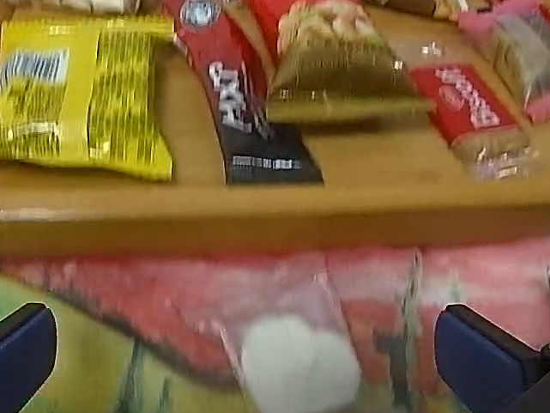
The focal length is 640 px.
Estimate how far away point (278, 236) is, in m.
0.20
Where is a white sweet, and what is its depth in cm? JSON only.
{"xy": [304, 375], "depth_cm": 16.6}
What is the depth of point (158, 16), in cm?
28.1
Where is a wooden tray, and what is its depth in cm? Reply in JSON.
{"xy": [27, 213], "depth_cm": 17.9}
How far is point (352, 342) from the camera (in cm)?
18.8
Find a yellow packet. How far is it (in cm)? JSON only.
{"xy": [70, 96], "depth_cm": 22.4}
